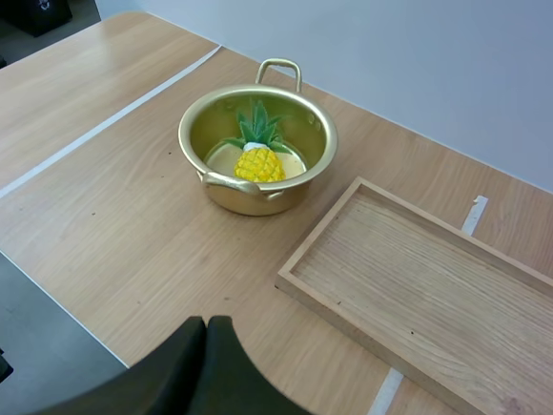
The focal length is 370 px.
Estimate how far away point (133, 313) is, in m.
0.342
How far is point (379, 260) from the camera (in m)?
0.373
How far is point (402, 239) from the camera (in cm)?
38.8
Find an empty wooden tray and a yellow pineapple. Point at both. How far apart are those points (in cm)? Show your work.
Empty wooden tray: pixel (439, 305), depth ≈ 34.7 cm
Yellow pineapple: pixel (257, 160), depth ≈ 37.9 cm
Offset in the image plane ≈ 22.2 cm
Depth offset = 37.9 - 34.7 = 3.2 cm
Total distance = sqrt(offset in the image plane^2 + depth offset^2) = sqrt(22.2^2 + 3.2^2) = 22.4 cm
